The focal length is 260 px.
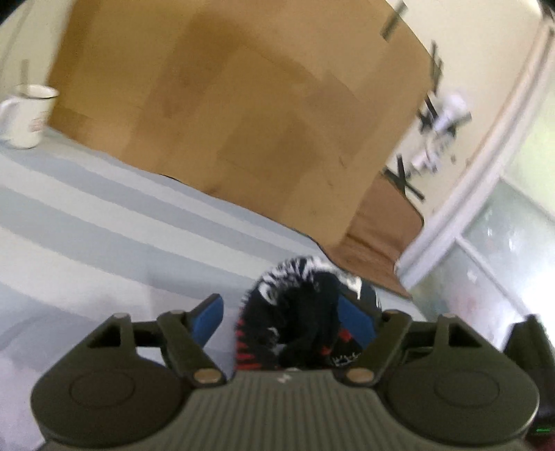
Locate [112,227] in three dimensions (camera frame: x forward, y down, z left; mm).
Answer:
(248, -11, 190)

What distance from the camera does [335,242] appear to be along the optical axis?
2.124 ft

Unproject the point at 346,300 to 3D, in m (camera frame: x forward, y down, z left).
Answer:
(0.131, 0.033, -0.033)

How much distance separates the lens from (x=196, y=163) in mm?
448

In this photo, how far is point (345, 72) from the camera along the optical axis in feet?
1.418

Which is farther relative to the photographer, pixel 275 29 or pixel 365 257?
pixel 365 257

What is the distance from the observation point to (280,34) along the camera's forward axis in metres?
0.351

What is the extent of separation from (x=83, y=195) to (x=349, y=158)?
512 mm

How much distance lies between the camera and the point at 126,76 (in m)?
0.304

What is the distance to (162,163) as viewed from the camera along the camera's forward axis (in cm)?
42.2

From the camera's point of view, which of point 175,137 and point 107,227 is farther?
point 175,137

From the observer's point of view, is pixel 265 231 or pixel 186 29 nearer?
pixel 186 29

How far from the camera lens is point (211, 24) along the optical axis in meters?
0.301

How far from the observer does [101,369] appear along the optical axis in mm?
51

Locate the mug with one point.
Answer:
[26, 114]

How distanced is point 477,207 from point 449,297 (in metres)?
0.304

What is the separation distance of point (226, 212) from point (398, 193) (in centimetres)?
46.7

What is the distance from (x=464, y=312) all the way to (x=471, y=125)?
58.7cm

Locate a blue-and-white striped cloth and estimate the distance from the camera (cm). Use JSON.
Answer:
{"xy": [104, 214], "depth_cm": 25.2}
